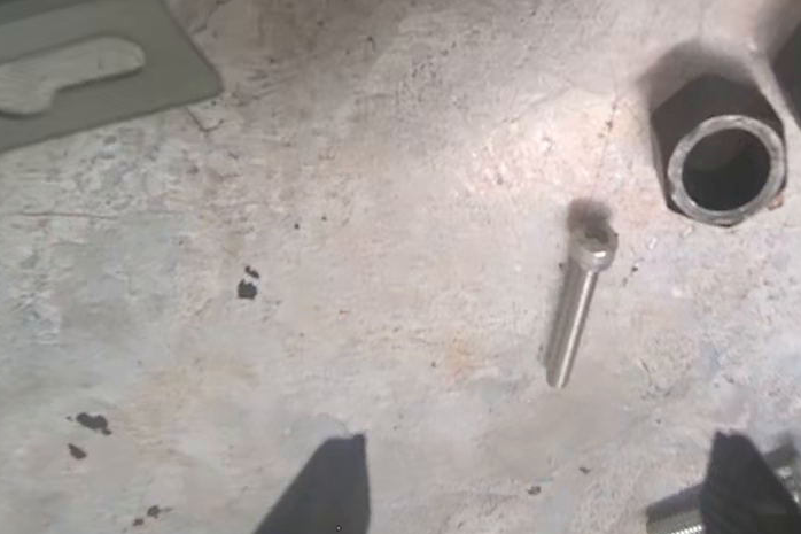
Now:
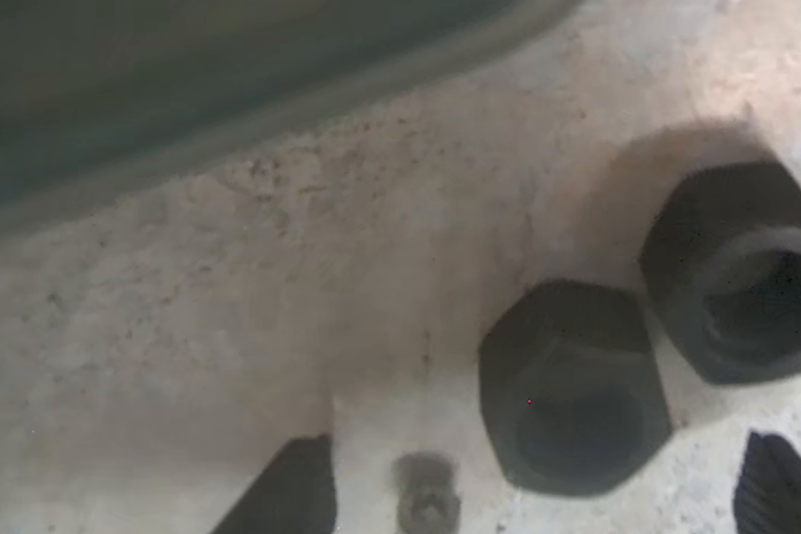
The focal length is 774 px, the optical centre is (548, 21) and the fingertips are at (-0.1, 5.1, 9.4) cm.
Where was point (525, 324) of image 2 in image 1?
[691, 95]
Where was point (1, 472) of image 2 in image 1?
[302, 168]
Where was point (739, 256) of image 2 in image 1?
out of view
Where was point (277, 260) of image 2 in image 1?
[525, 33]
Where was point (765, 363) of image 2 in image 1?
out of view
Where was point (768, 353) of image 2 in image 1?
out of view
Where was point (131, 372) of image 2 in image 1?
[408, 104]
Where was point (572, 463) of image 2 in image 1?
[718, 193]
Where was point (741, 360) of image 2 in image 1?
out of view
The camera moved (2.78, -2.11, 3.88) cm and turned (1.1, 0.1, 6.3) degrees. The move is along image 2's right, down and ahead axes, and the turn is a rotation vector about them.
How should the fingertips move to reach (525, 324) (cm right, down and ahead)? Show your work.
Same point in image 1: (691, 95)
Lens distortion: small
Corrected for the turn = (691, 95) rotated by (-1.1, -0.1, -6.3) degrees = (698, 94)
Parallax in y = 94 - 324 = -230 px
Pixels from centre = 94 - 21 = 73 px
Depth = (focal length * move down - pixels from centre * move ahead) / parallax = (774 * (-2.11) - 73 * 3.88) / (-230) = (-1633.14 - 283.24) / (-230) = -1916.38 / (-230) = 8.3 cm
Right of the camera ~ -0.2 cm
Down from the camera ~ 3.0 cm
From the fingertips = (right, down, depth) - fingertips = (-0.2, 3.0, 8.3) - (-0.1, 5.1, 9.4) = (-0.1, -2.1, -1.1) cm
Between the fingers? no
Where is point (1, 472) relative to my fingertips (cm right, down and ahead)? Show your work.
Same point in image 1: (302, 168)
Lens distortion: small
Corrected for the turn = (302, 168) rotated by (-1.1, -0.1, -6.3) degrees = (318, 210)
Parallax in x = 318 - 1 = 317 px
Pixels from centre = 318 - 548 = -230 px
Depth = (focal length * move right - pixels from centre * move ahead) / parallax = (774 * 2.78 - (-230) * 3.88) / 317 = (2151.72 - (-892.4)) / 317 = 3044.12 / 317 = 9.6 cm
Right of the camera ~ -6.8 cm
Down from the camera ~ 5.2 cm
From the fingertips = (right, down, depth) - fingertips = (-6.8, 5.2, 9.6) - (-0.1, 5.1, 9.4) = (-6.7, 0.1, 0.2) cm
Between the fingers? no
